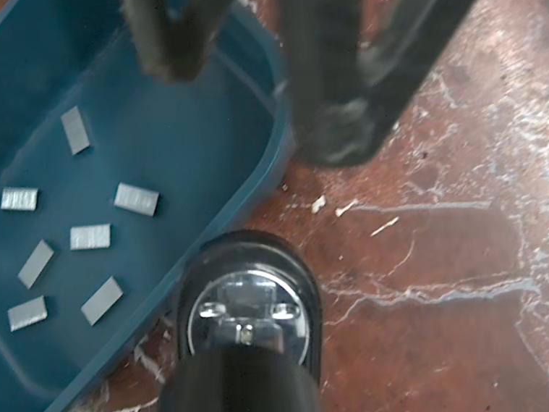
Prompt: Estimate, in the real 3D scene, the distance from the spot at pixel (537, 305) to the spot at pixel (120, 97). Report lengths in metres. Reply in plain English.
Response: The distance is about 0.249 meters.

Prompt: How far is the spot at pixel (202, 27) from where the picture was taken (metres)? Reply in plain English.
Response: It's about 0.129 meters away.

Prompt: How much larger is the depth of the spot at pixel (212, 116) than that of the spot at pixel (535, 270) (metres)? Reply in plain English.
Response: Close to 0.042 meters.

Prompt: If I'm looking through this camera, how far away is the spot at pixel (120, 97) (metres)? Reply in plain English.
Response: 0.295 meters or so.

